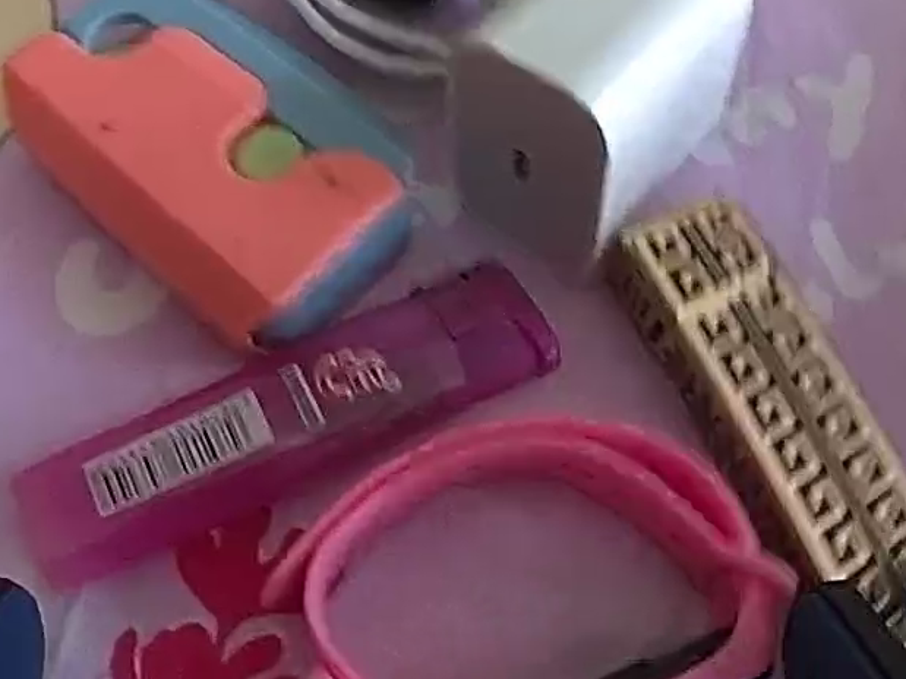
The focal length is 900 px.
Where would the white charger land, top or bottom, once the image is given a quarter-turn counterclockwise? top
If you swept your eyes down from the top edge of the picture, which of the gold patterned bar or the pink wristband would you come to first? the gold patterned bar
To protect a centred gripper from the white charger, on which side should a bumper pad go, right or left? right
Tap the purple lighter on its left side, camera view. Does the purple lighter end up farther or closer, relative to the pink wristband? closer
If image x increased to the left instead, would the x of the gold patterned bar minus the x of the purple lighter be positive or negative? negative
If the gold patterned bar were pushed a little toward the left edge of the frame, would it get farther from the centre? no
